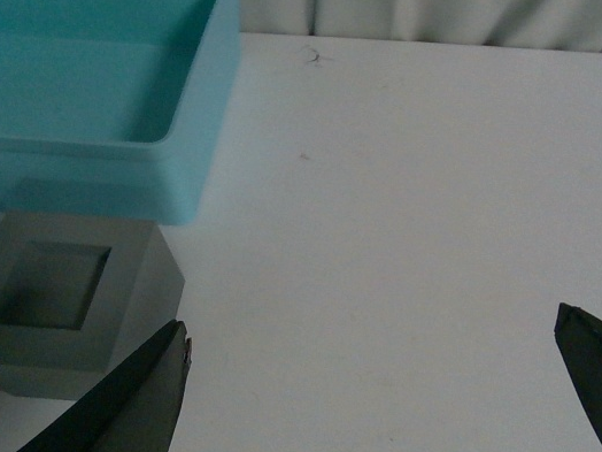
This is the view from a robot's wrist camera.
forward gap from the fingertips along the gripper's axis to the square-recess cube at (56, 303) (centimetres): 11.3
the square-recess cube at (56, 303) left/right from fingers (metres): 0.147 left
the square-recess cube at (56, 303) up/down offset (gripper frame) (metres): 0.090 down
